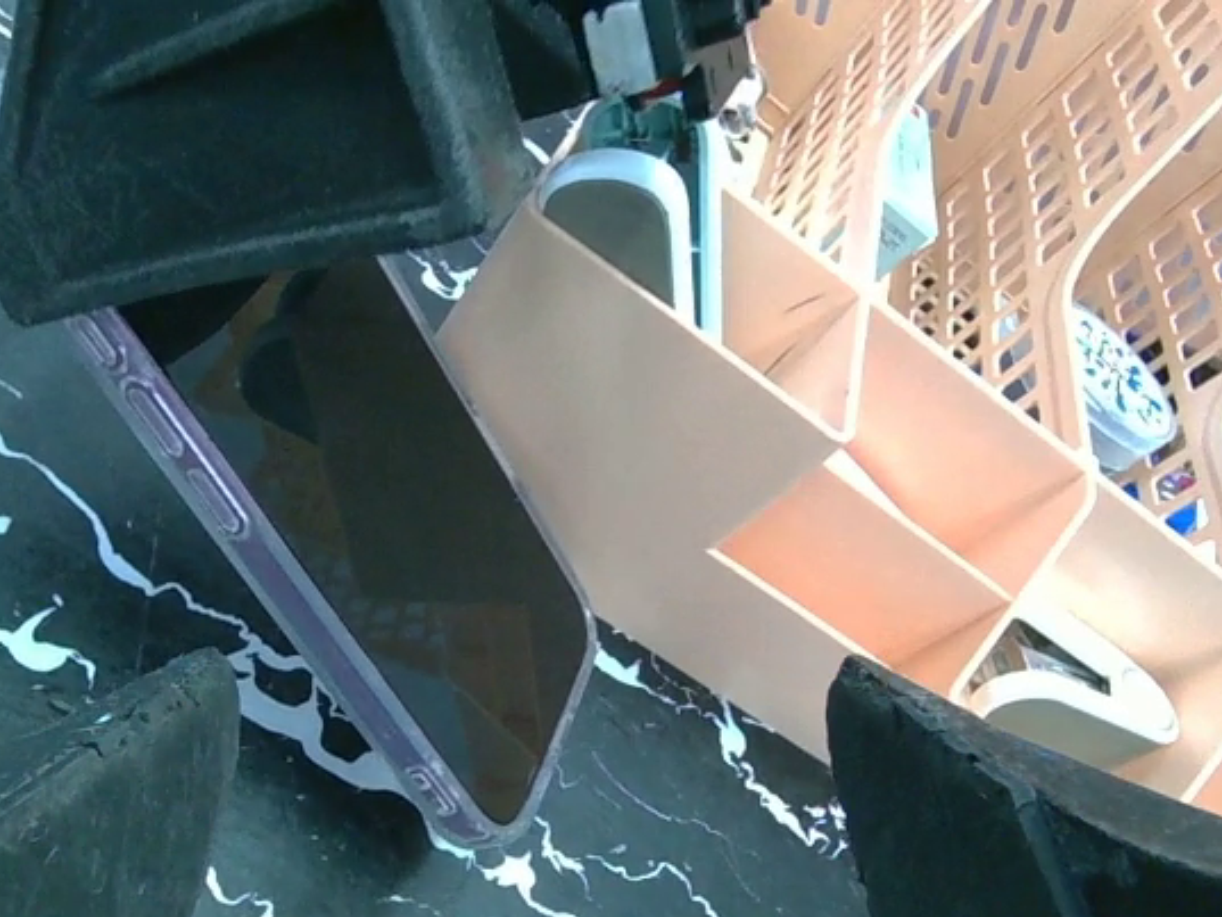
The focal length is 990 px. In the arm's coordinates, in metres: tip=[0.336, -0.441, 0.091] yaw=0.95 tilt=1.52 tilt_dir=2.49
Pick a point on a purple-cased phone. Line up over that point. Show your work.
Purple-cased phone: at (453, 665)
Spot straight below the gripper: (438, 753)
Gap right in the image ≈ 0.001 m
Gap up in the image ≈ 0.017 m
Image right, in the arm's axes = (cos(yaw), sin(yaw)) = (cos(0.95), sin(0.95)) = (0.582, 0.813)
Image up, in the arm's axes = (-sin(yaw), cos(yaw)) = (-0.813, 0.582)
Move = gap right × image right + gap up × image up = 0.001 × (0.582, 0.813) + 0.017 × (-0.813, 0.582) = (-0.013, 0.011) m
New position = tip + move = (0.336, -0.441) + (-0.013, 0.011) = (0.323, -0.430) m
Distance to move = √((-0.013)² + 0.011²) = 0.017 m
Already lined up (within 0.02 m)? 0.017 < 0.02, so yes
